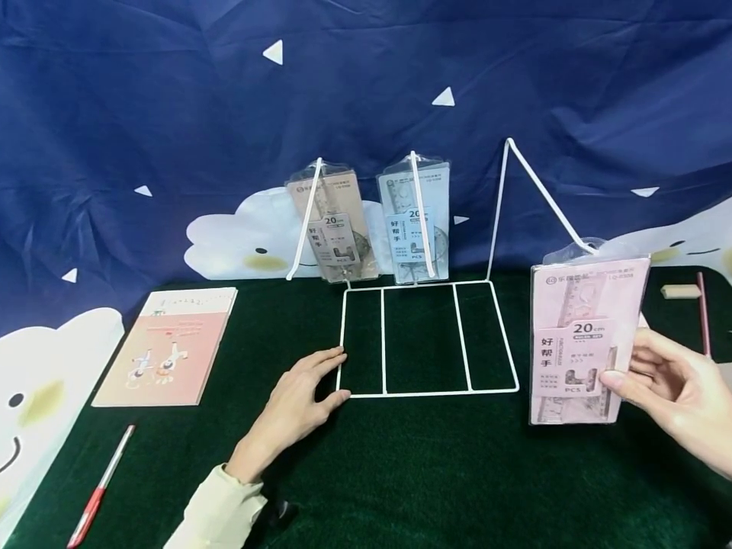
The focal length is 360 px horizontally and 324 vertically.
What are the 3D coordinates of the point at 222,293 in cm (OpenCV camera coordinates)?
(-27.3, 4.1, 71.0)

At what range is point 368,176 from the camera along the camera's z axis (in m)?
0.484

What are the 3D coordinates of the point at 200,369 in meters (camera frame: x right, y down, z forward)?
(-0.264, 0.170, 0.598)

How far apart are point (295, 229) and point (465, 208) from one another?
0.831 ft

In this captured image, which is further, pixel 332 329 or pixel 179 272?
pixel 179 272

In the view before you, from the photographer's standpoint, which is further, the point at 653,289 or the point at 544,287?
the point at 653,289

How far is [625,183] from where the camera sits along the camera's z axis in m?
0.417

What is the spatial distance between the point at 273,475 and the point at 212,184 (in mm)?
426

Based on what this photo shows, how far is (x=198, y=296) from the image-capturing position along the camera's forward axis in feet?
2.343

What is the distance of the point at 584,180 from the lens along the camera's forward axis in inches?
17.20

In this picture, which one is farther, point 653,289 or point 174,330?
point 174,330

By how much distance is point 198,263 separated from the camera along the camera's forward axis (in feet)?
2.262

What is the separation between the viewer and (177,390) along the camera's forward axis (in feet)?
1.900

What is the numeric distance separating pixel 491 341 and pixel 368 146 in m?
0.362

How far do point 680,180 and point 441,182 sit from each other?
26.3cm

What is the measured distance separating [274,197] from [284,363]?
290 millimetres

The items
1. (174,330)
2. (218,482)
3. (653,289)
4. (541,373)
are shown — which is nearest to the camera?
(541,373)

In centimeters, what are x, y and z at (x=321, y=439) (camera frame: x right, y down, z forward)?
(-6.0, 24.9, 50.0)

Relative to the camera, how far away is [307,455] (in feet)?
1.605

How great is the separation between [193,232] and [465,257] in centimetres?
44.9

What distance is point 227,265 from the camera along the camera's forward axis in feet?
2.223

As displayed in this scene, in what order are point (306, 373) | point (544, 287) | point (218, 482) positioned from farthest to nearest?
point (306, 373), point (218, 482), point (544, 287)

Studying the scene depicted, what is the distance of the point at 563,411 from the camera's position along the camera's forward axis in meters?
0.371
